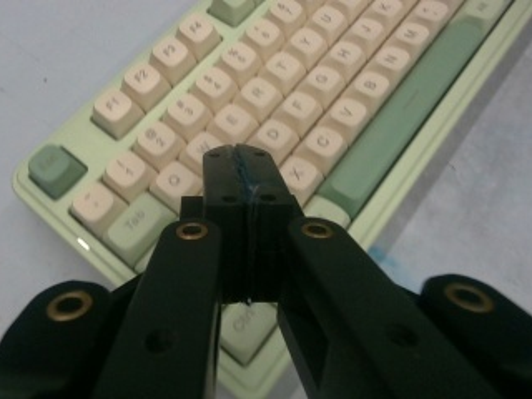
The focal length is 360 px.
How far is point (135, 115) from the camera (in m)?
0.165
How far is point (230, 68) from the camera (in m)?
0.168
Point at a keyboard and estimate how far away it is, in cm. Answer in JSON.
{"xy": [334, 82], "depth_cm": 16.4}
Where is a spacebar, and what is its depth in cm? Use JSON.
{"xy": [354, 178], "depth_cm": 14.5}
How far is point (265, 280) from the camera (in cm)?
9.0
